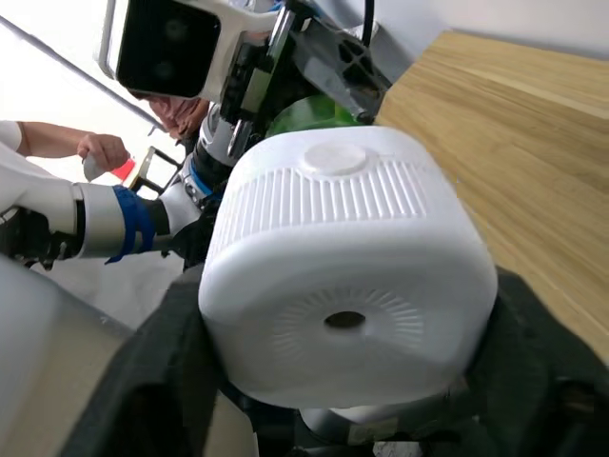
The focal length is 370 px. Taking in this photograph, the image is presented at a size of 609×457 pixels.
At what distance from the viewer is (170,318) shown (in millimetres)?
69

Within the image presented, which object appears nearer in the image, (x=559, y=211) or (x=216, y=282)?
(x=216, y=282)

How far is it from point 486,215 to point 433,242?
407mm

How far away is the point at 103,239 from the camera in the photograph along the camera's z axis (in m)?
0.310

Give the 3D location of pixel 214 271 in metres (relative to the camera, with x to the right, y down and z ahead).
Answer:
(-0.016, 0.008, 0.067)

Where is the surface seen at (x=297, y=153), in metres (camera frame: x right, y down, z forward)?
(-0.002, -0.016, 0.081)

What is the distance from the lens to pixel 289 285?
2.57 inches

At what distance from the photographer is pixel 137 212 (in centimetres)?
32.8

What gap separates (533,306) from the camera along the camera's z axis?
0.068 m

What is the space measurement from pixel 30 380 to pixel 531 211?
43.1 centimetres

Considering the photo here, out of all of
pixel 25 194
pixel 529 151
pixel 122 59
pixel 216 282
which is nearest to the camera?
pixel 216 282

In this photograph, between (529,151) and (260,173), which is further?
(529,151)

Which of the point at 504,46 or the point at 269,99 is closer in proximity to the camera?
the point at 269,99

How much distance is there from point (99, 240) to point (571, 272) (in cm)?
40.9

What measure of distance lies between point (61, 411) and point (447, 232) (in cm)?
20.2

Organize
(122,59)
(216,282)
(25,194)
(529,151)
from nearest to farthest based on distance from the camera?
(216,282) < (122,59) < (25,194) < (529,151)

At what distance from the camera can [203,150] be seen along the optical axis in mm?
324

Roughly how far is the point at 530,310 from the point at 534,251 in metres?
0.346

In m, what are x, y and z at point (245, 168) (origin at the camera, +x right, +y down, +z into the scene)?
(-0.014, -0.014, 0.088)

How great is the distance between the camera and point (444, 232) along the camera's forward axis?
6.3 centimetres

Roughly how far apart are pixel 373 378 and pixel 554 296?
12.54 inches

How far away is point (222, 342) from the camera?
7.5 cm

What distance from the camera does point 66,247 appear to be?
295mm
